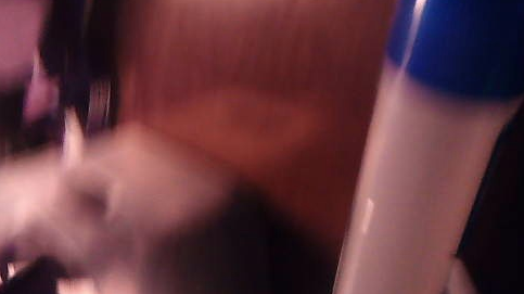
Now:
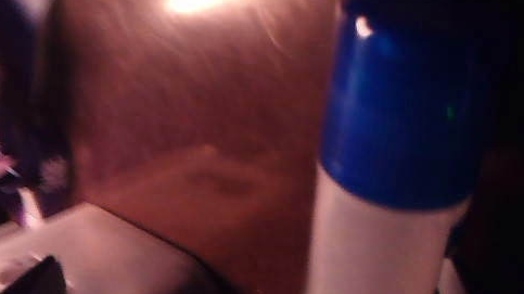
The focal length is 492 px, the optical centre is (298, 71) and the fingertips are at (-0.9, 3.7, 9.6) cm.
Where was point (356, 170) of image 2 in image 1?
[429, 59]
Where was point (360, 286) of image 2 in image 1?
[415, 175]
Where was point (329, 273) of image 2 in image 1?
[386, 164]
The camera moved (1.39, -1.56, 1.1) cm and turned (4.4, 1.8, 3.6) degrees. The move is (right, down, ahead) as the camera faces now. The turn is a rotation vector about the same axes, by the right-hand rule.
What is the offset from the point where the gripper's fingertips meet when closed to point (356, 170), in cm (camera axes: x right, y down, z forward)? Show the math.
Same point in image 1: (429, 59)
Lens distortion: small
Without the rotation = (429, 59) rotated by (-4.4, -1.8, -3.6) degrees = (413, 89)
Disparity in y = 89 - 170 = -81 px
Pixels from centre = 89 - 71 = 18 px
Depth = (focal length * move down - pixels from centre * move ahead) / disparity = (492 * (-1.56) - 18 * 1.1) / (-81) = (-767.52 - 19.8) / (-81) = -787.32 / (-81) = 9.7 cm
Right of the camera = (x - centre x) * depth / focal length = (356 - 298) * 9.7 / 492 = 1.1 cm
Down from the camera = (y - centre y) * depth / focal length = (170 - 71) * 9.7 / 492 = 2.0 cm
Offset = (right, down, depth) - fingertips = (1.1, 2.0, 9.7) - (-0.9, 3.7, 9.6) = (2.0, -1.7, 0.1) cm
Between the fingers? maybe
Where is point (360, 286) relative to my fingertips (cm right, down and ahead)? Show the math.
Same point in image 1: (415, 175)
Lens distortion: small
Without the rotation = (415, 175) rotated by (-4.4, -1.8, -3.6) degrees = (408, 207)
Disparity in y = 207 - 286 = -79 px
Pixels from centre = 207 - 71 = 136 px
Depth = (focal length * move down - pixels from centre * move ahead) / disparity = (492 * (-1.56) - 136 * 1.1) / (-79) = (-767.52 - 149.6) / (-79) = -917.12 / (-79) = 11.6 cm
Right of the camera = (x - centre x) * depth / focal length = (360 - 298) * 11.6 / 492 = 1.5 cm
Down from the camera = (y - centre y) * depth / focal length = (286 - 71) * 11.6 / 492 = 5.1 cm
Offset = (right, down, depth) - fingertips = (1.5, 5.1, 11.6) - (-0.9, 3.7, 9.6) = (2.4, 1.4, 2.0) cm
Between the fingers? no
